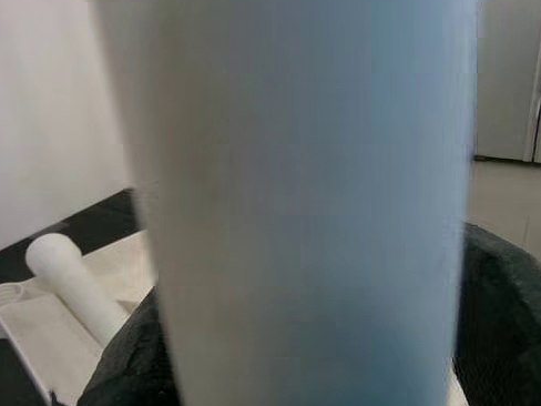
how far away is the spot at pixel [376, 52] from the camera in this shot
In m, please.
about 0.056m
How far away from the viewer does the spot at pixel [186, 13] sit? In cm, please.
about 5.9cm
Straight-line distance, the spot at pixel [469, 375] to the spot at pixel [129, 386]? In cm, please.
about 5.0cm
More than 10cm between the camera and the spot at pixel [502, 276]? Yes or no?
no
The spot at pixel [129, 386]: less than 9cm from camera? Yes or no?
yes
